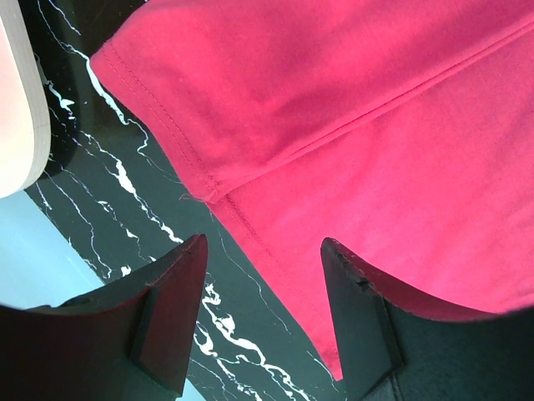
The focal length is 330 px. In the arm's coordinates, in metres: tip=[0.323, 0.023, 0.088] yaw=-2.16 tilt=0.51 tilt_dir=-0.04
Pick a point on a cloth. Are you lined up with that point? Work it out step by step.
Cloth: pixel (368, 124)
Where the gripper would land: (298, 185)
Error right in the picture ≈ 0.040 m
Error up in the picture ≈ 0.043 m
Picture right, in the arm's axes = (cos(yaw), sin(yaw)) = (cos(-2.16), sin(-2.16)) = (-0.556, -0.831)
Picture up, in the arm's axes = (-sin(yaw), cos(yaw)) = (0.831, -0.556)
Move = error right × picture right + error up × picture up = 0.040 × (-0.556, -0.831) + 0.043 × (0.831, -0.556) = (0.013, -0.057) m
Goal = tip + move = (0.323, 0.023) + (0.013, -0.057) = (0.336, -0.034) m
Length of the move = √(0.013² + (-0.057)²) = 0.058 m
Lined up (within 0.02 m)? 0.058 ≥ 0.02, so no
